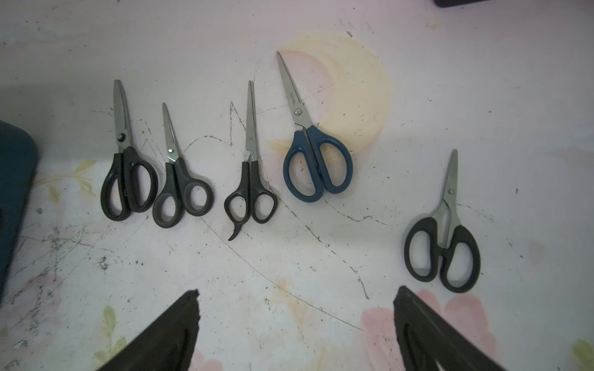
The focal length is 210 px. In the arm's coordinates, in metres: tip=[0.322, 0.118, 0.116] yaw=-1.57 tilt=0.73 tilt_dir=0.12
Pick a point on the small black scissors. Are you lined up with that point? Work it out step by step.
Small black scissors: pixel (126, 163)
Going straight down, the gripper lands at: (306, 271)
Error right in the picture ≈ -0.201 m
Error up in the picture ≈ 0.103 m
Picture right, in the arm's axes = (cos(yaw), sin(yaw)) = (cos(-1.57), sin(-1.57)) = (0.001, -1.000)
Picture up, in the arm's axes = (-sin(yaw), cos(yaw)) = (1.000, 0.001)
Move = error right × picture right + error up × picture up = -0.201 × (0.001, -1.000) + 0.103 × (1.000, 0.001) = (0.103, 0.201) m
Goal = tip + move = (0.322, 0.118) + (0.103, 0.201) = (0.425, 0.319) m
Length of the move = √(0.103² + 0.201²) = 0.226 m
Lined up (within 0.02 m)? 0.226 ≥ 0.02, so no
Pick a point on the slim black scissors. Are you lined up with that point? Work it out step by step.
Slim black scissors: pixel (250, 189)
Going straight down, the gripper lands at: (306, 271)
Error right in the picture ≈ -0.056 m
Error up in the picture ≈ 0.072 m
Picture right, in the arm's axes = (cos(yaw), sin(yaw)) = (cos(-1.57), sin(-1.57)) = (0.001, -1.000)
Picture up, in the arm's axes = (-sin(yaw), cos(yaw)) = (1.000, 0.001)
Move = error right × picture right + error up × picture up = -0.056 × (0.001, -1.000) + 0.072 × (1.000, 0.001) = (0.072, 0.056) m
Goal = tip + move = (0.322, 0.118) + (0.072, 0.056) = (0.394, 0.174) m
Length of the move = √(0.072² + 0.056²) = 0.091 m
Lined up (within 0.02 m)? 0.091 ≥ 0.02, so no
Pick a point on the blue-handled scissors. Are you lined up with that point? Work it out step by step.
Blue-handled scissors: pixel (310, 138)
Going straight down, the gripper lands at: (306, 271)
Error right in the picture ≈ 0.005 m
Error up in the picture ≈ 0.119 m
Picture right, in the arm's axes = (cos(yaw), sin(yaw)) = (cos(-1.57), sin(-1.57)) = (0.001, -1.000)
Picture up, in the arm's axes = (-sin(yaw), cos(yaw)) = (1.000, 0.001)
Move = error right × picture right + error up × picture up = 0.005 × (0.001, -1.000) + 0.119 × (1.000, 0.001) = (0.119, -0.005) m
Goal = tip + move = (0.322, 0.118) + (0.119, -0.005) = (0.441, 0.113) m
Length of the move = √(0.119² + (-0.005)²) = 0.119 m
Lined up (within 0.02 m)? 0.119 ≥ 0.02, so no
